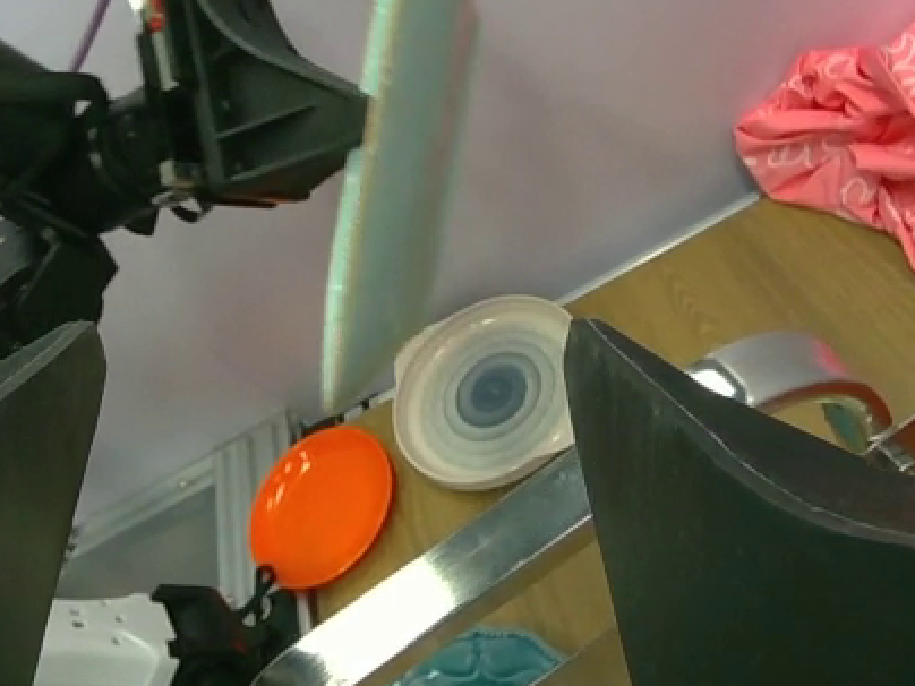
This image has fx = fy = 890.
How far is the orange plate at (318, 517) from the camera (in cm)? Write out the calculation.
Actual size ~ 14.1 cm
Edges: (272, 565), (377, 440)
Apparent size = sqrt((377 - 272)**2 + (565 - 440)**2) = 163 px
Depth = focal length * actual size / apparent size = 890 * 14.1 / 163 = 77.0 cm
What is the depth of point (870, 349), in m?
0.63
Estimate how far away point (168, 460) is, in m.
0.93
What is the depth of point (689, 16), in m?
0.71
